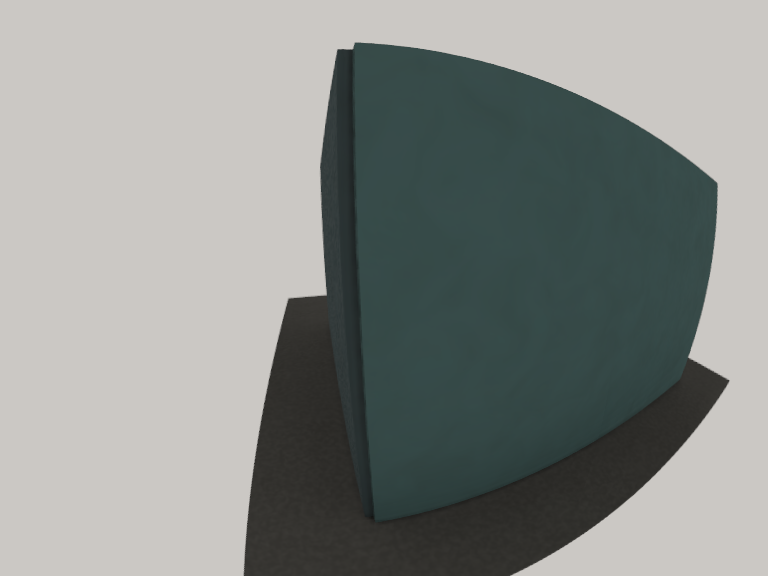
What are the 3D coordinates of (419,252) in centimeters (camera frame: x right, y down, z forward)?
(13.5, -13.5, 111.1)

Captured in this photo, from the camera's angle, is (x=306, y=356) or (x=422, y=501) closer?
(x=422, y=501)

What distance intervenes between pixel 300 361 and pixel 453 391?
2825mm

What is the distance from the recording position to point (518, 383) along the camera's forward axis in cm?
144.3

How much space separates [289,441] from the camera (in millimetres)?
2319

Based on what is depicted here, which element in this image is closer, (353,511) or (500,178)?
(500,178)

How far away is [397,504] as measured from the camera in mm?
1535

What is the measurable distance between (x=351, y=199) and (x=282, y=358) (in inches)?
128.75

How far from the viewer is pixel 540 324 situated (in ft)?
4.473

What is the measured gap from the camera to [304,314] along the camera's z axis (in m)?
5.382

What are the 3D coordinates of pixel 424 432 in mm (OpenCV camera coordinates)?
(207, 738, 1379)

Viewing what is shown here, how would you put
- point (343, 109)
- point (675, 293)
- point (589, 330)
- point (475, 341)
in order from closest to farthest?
1. point (343, 109)
2. point (475, 341)
3. point (589, 330)
4. point (675, 293)

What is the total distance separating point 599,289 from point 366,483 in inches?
70.59

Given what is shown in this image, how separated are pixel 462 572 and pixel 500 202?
205.2 centimetres

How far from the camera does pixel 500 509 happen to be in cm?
156.6

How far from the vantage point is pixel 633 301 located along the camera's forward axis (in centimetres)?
156.7

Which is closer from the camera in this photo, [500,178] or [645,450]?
[500,178]

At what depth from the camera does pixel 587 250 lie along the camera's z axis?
1.322m

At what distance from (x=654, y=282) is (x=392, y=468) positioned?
7.505ft

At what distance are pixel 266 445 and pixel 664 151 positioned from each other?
4.077m

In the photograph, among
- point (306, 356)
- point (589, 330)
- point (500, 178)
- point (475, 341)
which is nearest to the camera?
point (500, 178)

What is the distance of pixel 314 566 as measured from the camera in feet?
3.933

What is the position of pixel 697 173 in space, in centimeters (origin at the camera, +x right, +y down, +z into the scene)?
(301.4, -110.1, 152.4)
